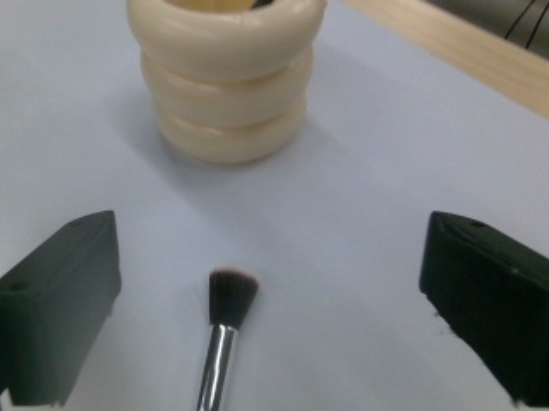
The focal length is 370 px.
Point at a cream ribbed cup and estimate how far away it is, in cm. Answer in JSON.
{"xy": [227, 53], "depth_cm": 16.7}
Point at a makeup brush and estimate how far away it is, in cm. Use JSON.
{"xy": [234, 286], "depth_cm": 18.0}
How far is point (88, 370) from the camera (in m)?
0.17
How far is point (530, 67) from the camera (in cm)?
32.3
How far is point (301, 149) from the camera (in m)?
0.25
